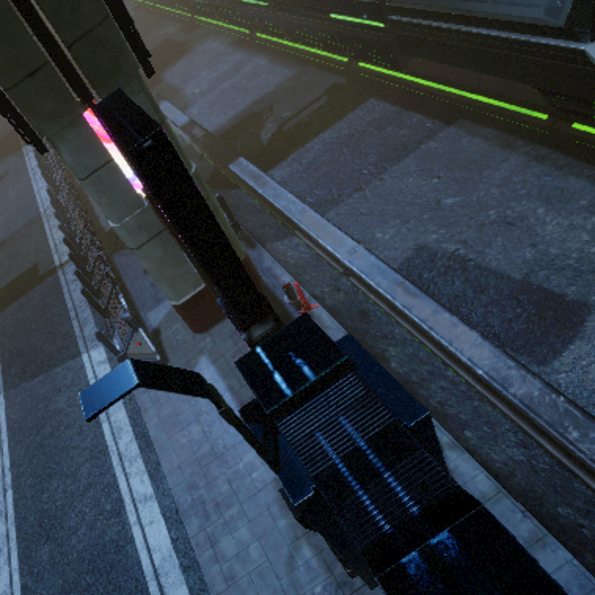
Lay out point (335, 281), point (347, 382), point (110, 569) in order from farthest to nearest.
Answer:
point (335, 281), point (110, 569), point (347, 382)

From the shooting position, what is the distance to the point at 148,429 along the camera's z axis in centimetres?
1119

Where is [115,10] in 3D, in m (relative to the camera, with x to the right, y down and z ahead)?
(-3.14, -4.77, 9.04)

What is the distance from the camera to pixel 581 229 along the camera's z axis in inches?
484

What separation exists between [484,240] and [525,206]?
4.46 ft

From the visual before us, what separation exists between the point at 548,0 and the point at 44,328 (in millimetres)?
15700

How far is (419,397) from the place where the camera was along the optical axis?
981 cm

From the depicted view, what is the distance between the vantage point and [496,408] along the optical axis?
32.3 feet

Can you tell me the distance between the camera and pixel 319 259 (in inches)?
582

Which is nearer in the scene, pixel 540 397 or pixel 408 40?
pixel 540 397

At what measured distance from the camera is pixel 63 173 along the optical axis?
22549mm

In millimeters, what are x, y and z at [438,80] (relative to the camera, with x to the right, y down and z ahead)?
(4371, -6721, 17860)

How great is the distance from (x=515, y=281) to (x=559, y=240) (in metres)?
1.42

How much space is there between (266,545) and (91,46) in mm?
9023

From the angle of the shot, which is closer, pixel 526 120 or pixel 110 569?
pixel 110 569

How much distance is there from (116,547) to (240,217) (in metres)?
10.9

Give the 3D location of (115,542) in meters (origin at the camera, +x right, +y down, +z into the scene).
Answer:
(-3.74, 5.02, 9.36)

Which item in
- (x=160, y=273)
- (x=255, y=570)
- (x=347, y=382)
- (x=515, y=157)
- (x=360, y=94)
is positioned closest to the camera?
(x=347, y=382)

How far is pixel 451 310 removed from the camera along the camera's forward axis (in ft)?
39.3

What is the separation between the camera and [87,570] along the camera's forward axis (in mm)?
9113

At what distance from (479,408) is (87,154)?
29.2 feet

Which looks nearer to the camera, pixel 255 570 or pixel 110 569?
pixel 255 570

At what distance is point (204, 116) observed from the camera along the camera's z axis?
82.8 feet
